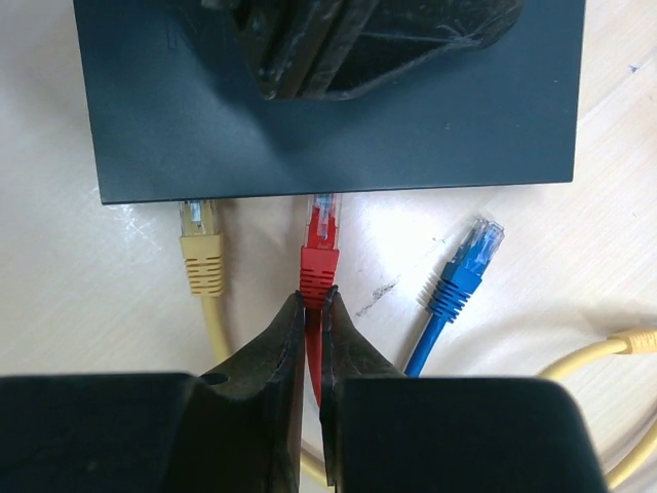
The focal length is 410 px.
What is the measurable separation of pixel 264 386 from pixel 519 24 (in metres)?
0.13

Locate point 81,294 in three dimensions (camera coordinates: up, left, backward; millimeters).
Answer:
(-16, 90, -146)

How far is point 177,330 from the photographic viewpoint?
0.15m

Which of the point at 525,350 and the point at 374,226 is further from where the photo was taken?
the point at 525,350

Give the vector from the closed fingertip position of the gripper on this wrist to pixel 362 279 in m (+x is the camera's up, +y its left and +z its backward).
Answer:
(0.007, -0.018, -0.014)

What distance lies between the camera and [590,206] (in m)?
0.17

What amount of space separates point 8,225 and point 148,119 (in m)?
0.07

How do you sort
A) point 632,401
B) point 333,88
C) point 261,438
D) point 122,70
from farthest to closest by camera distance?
point 632,401 > point 122,70 > point 333,88 > point 261,438

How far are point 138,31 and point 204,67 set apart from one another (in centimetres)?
2.1

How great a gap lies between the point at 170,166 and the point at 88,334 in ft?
0.24

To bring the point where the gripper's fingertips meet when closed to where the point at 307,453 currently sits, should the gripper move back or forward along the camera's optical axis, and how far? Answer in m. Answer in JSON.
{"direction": "back", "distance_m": 0.049}

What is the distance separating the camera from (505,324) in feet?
0.58

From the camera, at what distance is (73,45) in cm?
13.2

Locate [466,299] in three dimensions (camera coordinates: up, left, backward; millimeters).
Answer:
(-20, -55, -164)

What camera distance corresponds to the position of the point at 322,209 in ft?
0.45

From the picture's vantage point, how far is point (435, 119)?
130 mm

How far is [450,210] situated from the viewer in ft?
0.54

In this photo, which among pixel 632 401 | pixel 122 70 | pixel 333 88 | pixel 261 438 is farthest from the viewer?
pixel 632 401

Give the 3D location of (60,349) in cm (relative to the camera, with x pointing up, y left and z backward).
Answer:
(-3.7, 10.0, -14.8)

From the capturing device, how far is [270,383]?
0.07m

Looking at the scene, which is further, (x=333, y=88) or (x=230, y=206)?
(x=230, y=206)

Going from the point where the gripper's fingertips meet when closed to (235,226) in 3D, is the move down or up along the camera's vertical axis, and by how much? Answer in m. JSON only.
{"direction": "up", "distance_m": 0.028}

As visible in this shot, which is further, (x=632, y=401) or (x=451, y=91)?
(x=632, y=401)

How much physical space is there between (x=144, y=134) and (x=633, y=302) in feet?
0.70

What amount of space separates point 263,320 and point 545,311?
0.405 feet

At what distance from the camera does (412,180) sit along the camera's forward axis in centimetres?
13.4

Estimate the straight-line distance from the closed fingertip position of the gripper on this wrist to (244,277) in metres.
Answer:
0.03
